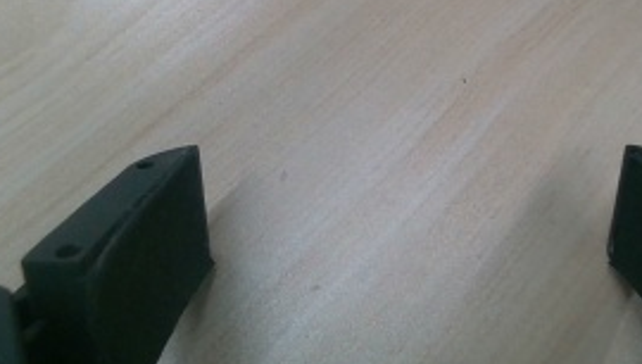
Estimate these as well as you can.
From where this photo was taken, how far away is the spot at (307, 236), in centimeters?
Estimated at 10.9 cm.
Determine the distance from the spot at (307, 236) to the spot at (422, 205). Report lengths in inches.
~1.0 in
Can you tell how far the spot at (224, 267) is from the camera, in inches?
The depth is 4.2 in.
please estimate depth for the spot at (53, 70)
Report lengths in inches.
5.1 in from the camera.
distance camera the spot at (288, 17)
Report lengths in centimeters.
Maybe 13.3 cm.
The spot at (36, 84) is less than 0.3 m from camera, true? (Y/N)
Y
